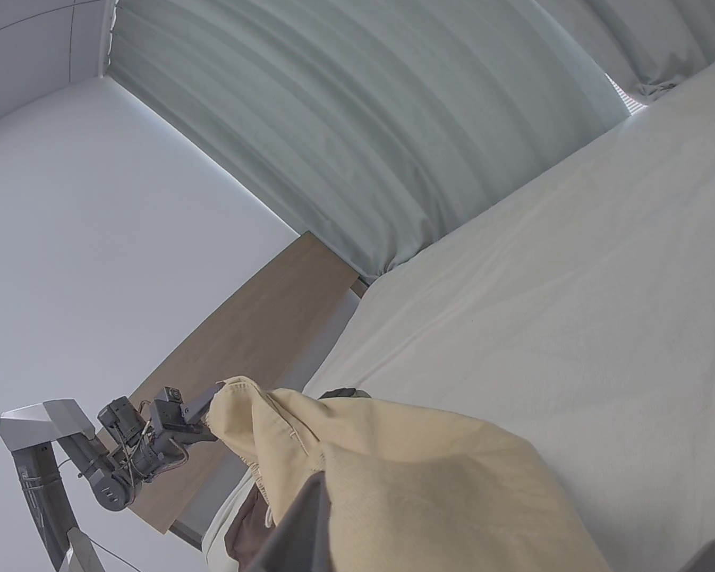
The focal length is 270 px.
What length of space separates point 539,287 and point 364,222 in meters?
1.037

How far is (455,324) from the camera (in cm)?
59.6

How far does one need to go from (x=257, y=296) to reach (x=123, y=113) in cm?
158.4

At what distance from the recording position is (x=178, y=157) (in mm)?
1370

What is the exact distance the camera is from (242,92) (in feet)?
3.865

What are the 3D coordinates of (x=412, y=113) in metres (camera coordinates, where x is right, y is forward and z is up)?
(0.221, 1.009, 0.678)

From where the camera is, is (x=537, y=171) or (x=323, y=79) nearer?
(x=537, y=171)

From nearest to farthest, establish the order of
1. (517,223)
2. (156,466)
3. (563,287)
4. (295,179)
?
(156,466)
(563,287)
(517,223)
(295,179)

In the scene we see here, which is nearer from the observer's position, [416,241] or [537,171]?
[537,171]

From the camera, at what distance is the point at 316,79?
1048mm

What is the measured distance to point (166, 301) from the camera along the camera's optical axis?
3.331 ft

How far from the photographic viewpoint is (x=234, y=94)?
1.195 metres

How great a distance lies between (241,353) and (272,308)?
260 millimetres

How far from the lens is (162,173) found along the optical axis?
127.3 centimetres

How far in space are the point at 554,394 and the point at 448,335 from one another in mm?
304

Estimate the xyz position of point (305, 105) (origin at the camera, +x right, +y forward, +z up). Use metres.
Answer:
(-0.218, 1.145, 0.824)

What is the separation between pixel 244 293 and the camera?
1160 millimetres

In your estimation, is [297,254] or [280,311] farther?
[297,254]

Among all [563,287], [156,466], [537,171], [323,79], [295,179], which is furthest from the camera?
[295,179]

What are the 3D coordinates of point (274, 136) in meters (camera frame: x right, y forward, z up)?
(-0.397, 1.281, 0.761)

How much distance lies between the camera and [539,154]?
2.947 ft

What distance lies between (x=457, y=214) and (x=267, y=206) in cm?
102.4

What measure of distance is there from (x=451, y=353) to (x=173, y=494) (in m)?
0.973
